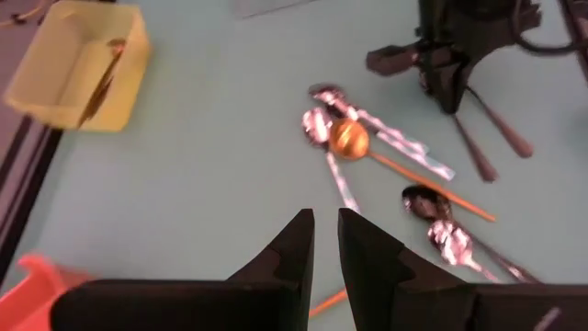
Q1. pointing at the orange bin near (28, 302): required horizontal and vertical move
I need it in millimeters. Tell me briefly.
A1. About 305 mm to the left and 193 mm down.

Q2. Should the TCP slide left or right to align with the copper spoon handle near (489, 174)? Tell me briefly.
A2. My answer: right.

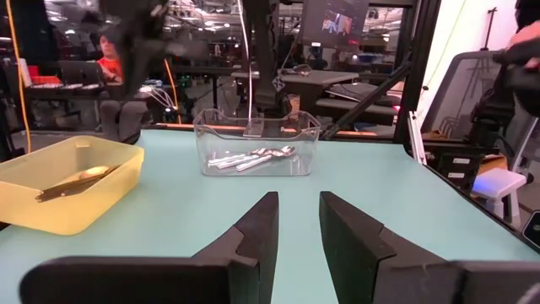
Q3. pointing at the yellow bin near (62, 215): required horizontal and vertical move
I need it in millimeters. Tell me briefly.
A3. About 272 mm to the left and 130 mm down.

